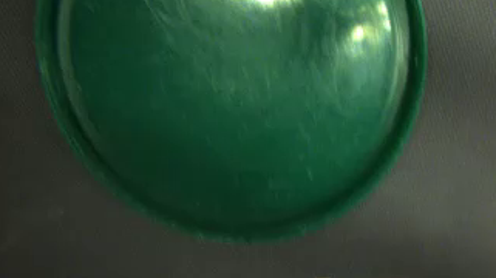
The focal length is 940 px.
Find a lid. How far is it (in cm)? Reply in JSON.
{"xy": [231, 50], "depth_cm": 19.1}
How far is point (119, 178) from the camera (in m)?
0.204
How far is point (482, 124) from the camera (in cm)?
20.5
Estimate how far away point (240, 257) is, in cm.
21.5
